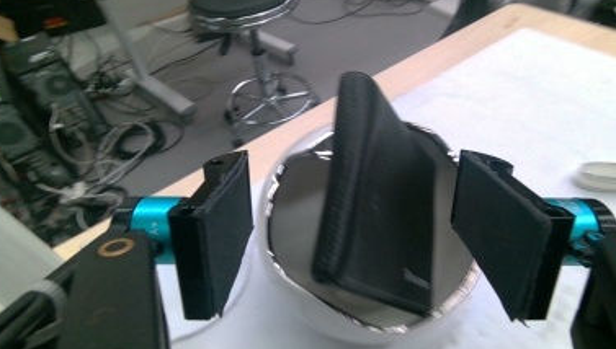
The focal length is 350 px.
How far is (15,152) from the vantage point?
1.151 metres

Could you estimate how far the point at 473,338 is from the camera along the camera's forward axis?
22.8 cm

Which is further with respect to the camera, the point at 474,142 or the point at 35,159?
the point at 35,159

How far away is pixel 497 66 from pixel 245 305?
406mm

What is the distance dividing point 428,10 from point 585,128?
1829 mm

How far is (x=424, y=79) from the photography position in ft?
1.506

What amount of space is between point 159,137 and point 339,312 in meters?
1.383

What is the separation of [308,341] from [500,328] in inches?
5.05

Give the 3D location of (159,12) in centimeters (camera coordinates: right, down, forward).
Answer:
(-64.3, -70.5, 154.2)

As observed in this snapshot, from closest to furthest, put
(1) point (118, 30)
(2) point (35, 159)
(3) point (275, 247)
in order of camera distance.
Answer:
(3) point (275, 247), (2) point (35, 159), (1) point (118, 30)

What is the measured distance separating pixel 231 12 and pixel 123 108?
35.21 inches

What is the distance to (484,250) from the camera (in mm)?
94

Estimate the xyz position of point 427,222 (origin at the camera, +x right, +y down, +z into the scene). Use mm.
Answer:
(70, 28, 204)

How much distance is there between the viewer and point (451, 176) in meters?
0.215

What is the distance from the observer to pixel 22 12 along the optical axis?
205.1cm

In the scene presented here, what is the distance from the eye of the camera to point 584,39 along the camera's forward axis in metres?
0.487

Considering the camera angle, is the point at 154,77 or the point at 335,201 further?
the point at 154,77

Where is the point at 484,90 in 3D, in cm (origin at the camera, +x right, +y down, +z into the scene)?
(20.5, -9.8, 40.1)

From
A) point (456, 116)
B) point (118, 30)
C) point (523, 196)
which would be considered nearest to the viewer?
point (523, 196)

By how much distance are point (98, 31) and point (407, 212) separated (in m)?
2.528

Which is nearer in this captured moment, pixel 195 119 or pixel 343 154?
pixel 343 154

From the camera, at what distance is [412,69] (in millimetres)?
479

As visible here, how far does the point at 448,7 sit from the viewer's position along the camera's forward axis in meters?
1.879
